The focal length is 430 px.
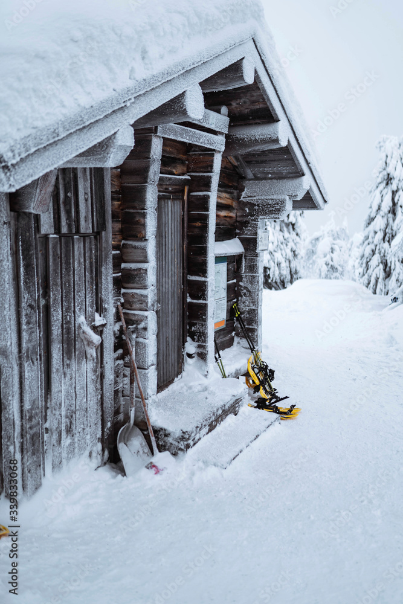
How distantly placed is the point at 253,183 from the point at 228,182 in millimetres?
427

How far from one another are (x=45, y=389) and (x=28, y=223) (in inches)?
55.2

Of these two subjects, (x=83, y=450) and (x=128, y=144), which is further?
(x=83, y=450)

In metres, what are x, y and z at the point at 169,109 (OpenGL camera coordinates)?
(-0.26, 1.58, -3.57)

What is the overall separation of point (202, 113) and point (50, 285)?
193cm

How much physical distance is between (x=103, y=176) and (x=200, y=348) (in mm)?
2640

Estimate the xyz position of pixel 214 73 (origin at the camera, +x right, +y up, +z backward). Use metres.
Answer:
(0.12, 2.13, -4.06)

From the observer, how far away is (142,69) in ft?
9.46

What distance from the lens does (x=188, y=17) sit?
3312mm

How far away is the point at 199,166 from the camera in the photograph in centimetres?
541

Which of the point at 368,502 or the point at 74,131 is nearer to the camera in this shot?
the point at 74,131

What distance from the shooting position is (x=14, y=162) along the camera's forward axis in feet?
7.18

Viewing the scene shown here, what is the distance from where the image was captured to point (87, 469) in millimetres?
4133

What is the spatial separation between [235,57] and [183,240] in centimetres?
224

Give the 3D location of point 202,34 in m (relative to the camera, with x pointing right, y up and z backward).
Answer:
(0.01, 2.12, -3.44)

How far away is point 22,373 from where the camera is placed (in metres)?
3.38

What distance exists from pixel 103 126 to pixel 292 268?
19644 mm

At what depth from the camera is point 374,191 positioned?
52.7 feet

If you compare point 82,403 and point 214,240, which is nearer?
point 82,403

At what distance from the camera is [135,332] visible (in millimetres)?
4586

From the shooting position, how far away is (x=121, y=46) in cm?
285

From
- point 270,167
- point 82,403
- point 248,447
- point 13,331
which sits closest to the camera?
point 13,331

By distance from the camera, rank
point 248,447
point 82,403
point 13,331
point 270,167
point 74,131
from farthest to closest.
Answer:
point 270,167, point 248,447, point 82,403, point 13,331, point 74,131
